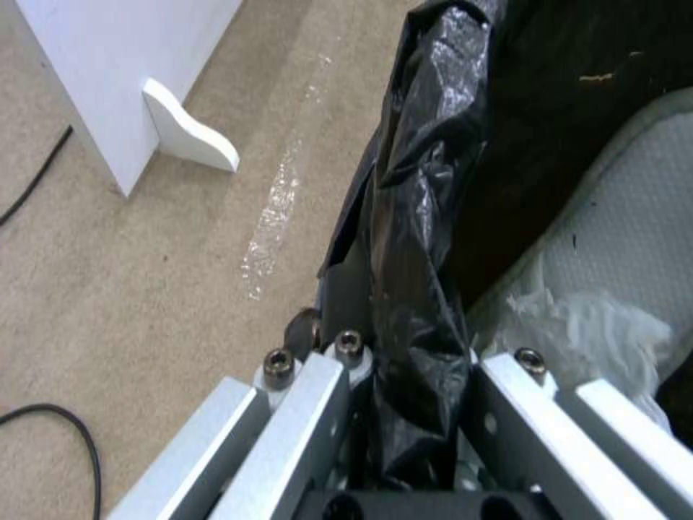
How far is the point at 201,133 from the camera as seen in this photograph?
0.58 metres

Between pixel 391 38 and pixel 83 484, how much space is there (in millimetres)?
821

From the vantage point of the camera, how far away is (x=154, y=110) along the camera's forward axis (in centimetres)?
56.1

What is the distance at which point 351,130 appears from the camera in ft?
2.25

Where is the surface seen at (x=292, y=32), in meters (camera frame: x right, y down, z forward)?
(-0.118, -0.382, 0.787)

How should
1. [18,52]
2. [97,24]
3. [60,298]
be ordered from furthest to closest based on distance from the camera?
[18,52] → [60,298] → [97,24]

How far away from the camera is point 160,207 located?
583mm

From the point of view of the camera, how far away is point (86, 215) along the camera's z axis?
566 mm

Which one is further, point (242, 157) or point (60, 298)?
point (242, 157)

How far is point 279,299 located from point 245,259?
0.08 m

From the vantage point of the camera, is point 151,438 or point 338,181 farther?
point 338,181

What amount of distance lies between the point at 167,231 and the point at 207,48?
301 millimetres

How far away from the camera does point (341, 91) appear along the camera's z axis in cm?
72.4

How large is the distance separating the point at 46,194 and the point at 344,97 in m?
0.54

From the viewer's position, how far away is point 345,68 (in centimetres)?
75.5

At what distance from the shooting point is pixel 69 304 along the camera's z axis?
50.7 cm

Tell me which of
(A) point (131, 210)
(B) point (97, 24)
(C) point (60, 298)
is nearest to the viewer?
(B) point (97, 24)

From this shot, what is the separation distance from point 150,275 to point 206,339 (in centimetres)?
12.3

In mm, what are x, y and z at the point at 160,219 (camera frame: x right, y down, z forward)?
(-303, -49, 574)

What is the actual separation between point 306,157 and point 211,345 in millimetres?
301

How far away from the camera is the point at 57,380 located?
465mm

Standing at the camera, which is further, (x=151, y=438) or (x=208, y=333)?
(x=208, y=333)

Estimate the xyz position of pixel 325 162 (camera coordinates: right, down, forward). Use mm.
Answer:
(-37, -133, 647)
